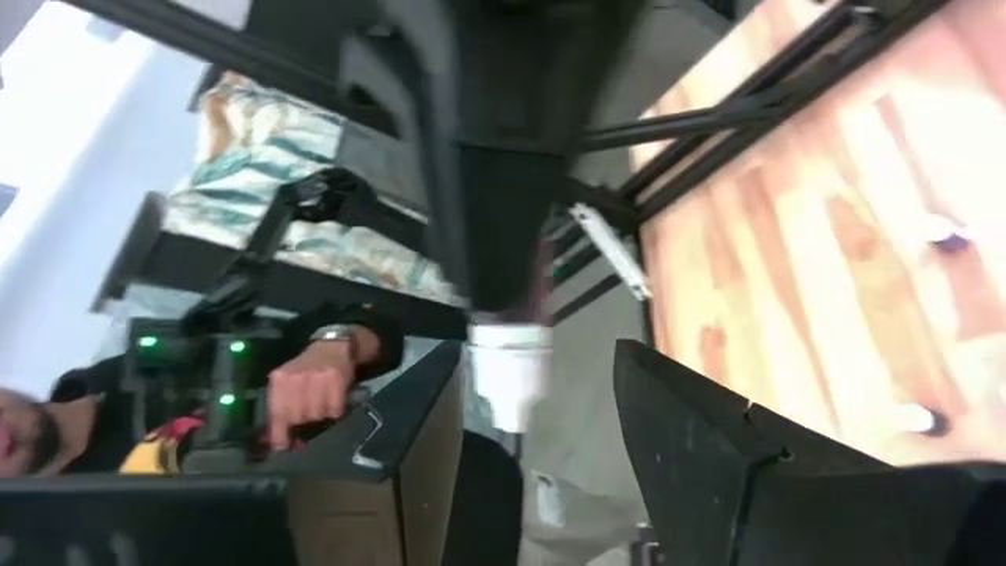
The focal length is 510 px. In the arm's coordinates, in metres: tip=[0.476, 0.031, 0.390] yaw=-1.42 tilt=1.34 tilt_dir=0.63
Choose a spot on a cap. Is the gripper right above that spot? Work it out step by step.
Cap: at (506, 370)
Where the gripper would land: (549, 365)
Offset right in the picture ≈ -0.007 m
Offset up in the picture ≈ 0.000 m
Picture right, in the arm's axes = (cos(yaw), sin(yaw)) = (cos(-1.42), sin(-1.42)) = (0.150, -0.989)
Picture up, in the arm's axes = (-sin(yaw), cos(yaw)) = (0.989, 0.150)
Move = offset right × picture right + offset up × picture up = -0.007 × (0.150, -0.989) + 0.000 × (0.989, 0.150) = (-0.001, 0.007) m
New position = tip + move = (0.476, 0.031) + (-0.001, 0.007) = (0.475, 0.038) m
Distance to move = √((-0.001)² + 0.007²) = 0.007 m
Lined up (within 0.02 m)? 0.007 < 0.02, so yes
